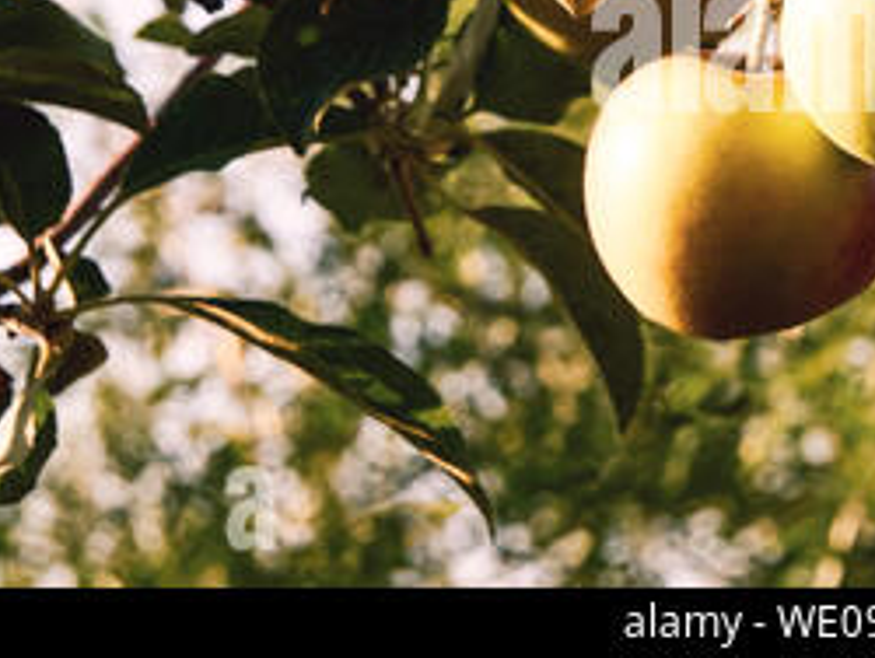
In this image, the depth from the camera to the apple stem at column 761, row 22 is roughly 21.9 inches.
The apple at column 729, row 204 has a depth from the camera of 21.5 inches.
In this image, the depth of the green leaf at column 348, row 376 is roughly 24.7 inches.
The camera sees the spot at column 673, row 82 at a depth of 22.1 inches.
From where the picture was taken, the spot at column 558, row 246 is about 27.3 inches away.
